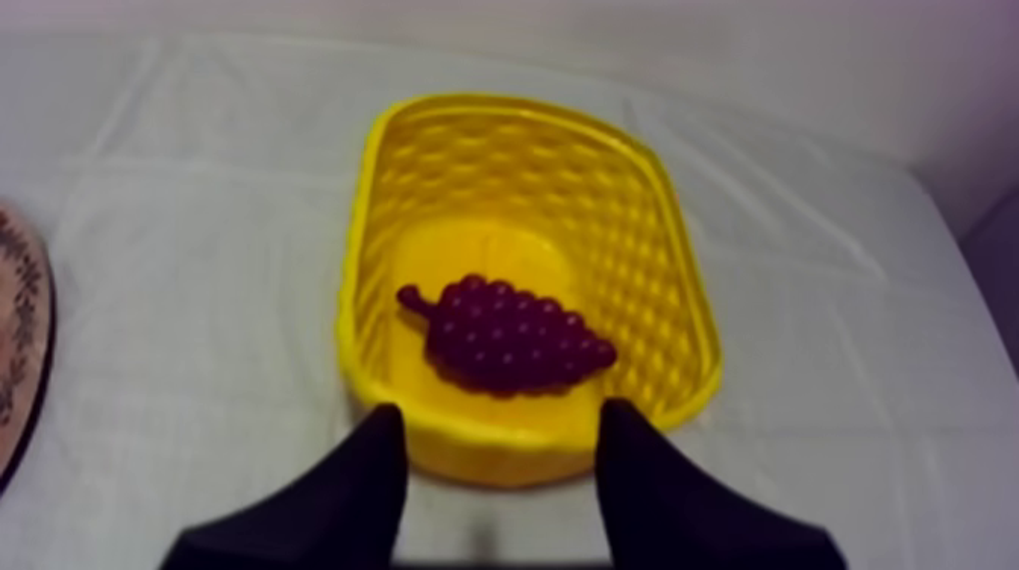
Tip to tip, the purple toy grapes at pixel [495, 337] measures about 11.2 cm.
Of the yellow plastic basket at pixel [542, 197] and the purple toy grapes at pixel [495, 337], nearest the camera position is the purple toy grapes.
